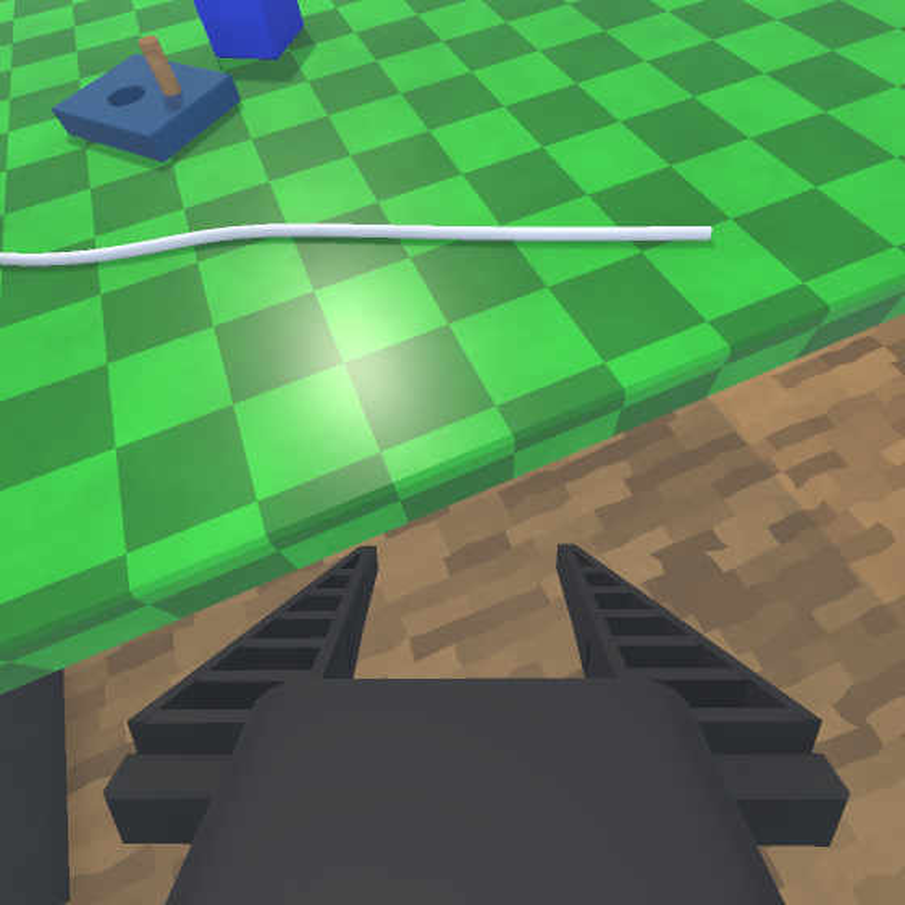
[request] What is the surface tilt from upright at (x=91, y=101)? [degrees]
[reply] 90 deg
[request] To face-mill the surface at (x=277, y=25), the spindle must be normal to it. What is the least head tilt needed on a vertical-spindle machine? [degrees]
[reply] 89 deg
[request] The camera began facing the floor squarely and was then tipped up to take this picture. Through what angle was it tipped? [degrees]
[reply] 30 deg
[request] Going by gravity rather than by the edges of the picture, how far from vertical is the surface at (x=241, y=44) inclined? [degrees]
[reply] 0 deg
